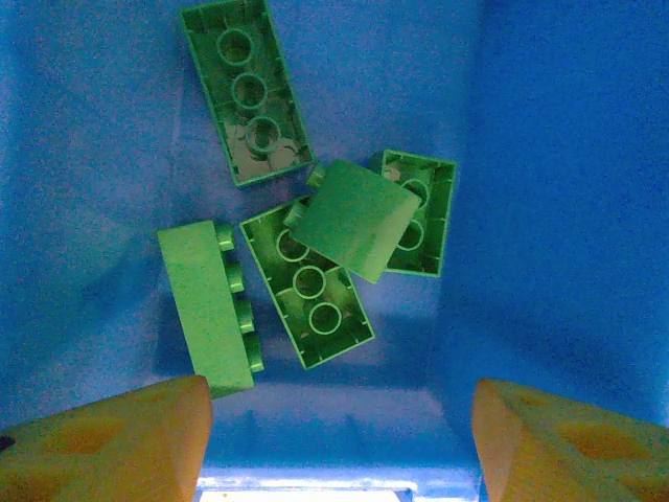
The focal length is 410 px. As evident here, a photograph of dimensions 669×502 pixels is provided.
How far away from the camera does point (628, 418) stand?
69mm

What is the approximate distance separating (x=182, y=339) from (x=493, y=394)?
0.129 meters

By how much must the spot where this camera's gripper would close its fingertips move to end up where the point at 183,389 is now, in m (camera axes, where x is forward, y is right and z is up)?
(-0.012, -0.032, 0.006)

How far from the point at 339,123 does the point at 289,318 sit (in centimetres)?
8.6

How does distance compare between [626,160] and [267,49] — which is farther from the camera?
[267,49]

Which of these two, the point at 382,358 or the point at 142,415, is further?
the point at 382,358

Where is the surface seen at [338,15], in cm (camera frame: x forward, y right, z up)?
(17.1, 0.2, 9.9)

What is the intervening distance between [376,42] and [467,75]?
4.4 centimetres

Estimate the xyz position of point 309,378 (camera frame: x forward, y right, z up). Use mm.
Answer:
(183, -11, -57)

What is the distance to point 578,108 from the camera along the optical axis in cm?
12.1

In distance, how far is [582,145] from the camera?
0.386ft

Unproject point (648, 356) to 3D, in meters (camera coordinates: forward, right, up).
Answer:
(0.091, 0.071, -0.024)

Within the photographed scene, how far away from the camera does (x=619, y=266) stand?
10.1 centimetres

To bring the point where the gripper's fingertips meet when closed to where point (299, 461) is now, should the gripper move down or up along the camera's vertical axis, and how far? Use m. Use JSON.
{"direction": "down", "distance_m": 0.036}

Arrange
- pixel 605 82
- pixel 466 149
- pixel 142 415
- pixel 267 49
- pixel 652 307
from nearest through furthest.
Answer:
pixel 142 415
pixel 652 307
pixel 605 82
pixel 267 49
pixel 466 149

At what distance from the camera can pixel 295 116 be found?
15.7 cm

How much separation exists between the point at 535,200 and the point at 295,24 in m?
0.118

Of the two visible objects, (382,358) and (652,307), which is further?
(382,358)

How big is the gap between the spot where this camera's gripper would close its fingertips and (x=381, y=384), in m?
0.102

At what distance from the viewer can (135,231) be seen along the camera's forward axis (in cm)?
13.5

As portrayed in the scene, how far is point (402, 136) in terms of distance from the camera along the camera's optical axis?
18.1cm

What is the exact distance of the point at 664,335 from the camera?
8.8 cm

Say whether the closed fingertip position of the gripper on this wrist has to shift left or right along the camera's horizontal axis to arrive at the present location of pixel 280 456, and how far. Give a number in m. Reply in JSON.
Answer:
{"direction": "left", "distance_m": 0.019}

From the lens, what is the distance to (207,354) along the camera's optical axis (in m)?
0.140

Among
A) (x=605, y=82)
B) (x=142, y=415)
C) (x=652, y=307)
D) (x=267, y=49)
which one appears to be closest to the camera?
(x=142, y=415)

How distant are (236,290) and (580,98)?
0.411 feet

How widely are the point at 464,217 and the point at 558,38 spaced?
0.073m
